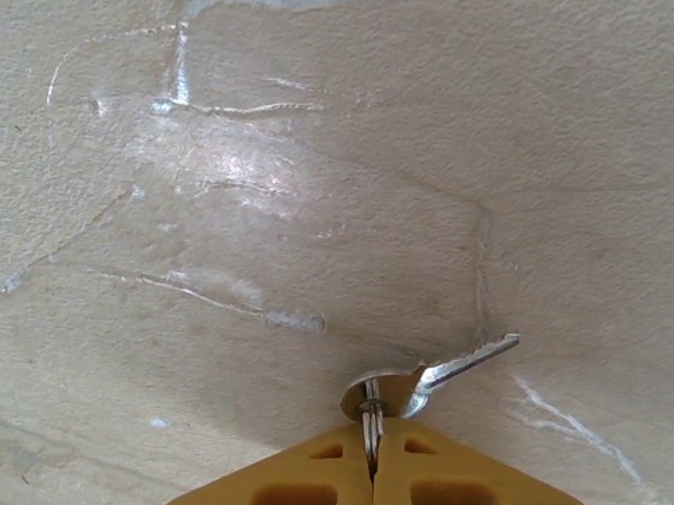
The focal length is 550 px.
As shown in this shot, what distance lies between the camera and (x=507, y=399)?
8.6 cm

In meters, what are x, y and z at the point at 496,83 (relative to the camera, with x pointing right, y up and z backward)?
(0.020, 0.021, -0.066)

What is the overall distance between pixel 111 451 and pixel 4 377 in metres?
0.024

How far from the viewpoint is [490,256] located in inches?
2.99

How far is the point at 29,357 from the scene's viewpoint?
4.03 inches

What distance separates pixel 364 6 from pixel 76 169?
0.049 m

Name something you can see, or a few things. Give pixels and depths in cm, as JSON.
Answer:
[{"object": "silver key", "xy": [453, 370], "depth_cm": 8.5}]

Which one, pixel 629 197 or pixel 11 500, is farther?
pixel 11 500

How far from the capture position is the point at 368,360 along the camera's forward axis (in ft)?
0.288

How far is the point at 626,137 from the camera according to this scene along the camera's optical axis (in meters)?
0.065

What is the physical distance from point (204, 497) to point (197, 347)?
0.097 ft

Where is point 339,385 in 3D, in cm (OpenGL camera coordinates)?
(0.1, -2.2, -9.1)

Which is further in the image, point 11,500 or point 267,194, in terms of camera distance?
point 11,500

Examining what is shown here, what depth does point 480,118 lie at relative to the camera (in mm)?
68

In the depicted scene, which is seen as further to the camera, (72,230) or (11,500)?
(11,500)

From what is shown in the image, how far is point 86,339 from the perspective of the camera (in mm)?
98

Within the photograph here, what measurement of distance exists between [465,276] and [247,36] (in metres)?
0.044

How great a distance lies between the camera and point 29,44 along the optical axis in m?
0.077
